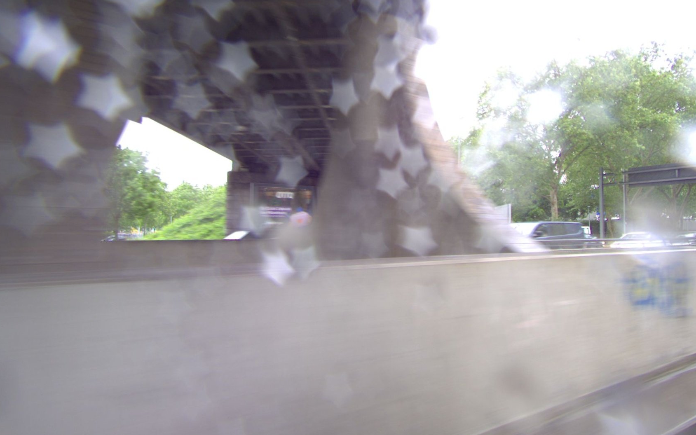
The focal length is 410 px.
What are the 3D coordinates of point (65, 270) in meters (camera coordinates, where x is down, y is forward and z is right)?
(0.29, 2.36, -1.65)

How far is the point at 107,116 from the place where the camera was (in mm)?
3629

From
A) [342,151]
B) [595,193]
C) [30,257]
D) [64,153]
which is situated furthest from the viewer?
[595,193]

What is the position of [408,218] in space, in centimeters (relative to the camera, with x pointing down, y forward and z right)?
(1, 593, 89)

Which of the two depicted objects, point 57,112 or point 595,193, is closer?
point 57,112

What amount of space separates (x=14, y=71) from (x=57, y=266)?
2.11 metres

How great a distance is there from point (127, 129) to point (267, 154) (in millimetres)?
18920

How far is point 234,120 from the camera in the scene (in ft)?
51.9

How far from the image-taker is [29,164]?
2.93 m

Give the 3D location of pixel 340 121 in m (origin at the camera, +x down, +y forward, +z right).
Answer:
(-1.70, 7.52, -0.13)

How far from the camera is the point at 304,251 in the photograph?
348 inches

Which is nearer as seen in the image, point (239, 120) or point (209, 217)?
point (239, 120)

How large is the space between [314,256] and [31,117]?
19.0 ft

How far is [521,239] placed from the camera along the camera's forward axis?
1568cm

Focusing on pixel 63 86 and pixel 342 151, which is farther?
pixel 342 151

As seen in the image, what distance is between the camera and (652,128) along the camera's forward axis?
3637cm

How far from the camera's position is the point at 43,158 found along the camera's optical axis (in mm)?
3058

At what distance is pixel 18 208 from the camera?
8.69 feet

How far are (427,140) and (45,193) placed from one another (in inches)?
178

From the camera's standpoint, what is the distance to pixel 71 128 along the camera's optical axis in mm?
3348

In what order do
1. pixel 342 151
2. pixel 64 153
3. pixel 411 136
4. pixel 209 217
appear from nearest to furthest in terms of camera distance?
pixel 64 153
pixel 411 136
pixel 342 151
pixel 209 217

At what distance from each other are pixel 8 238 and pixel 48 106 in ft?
4.63

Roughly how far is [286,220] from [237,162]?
427 centimetres
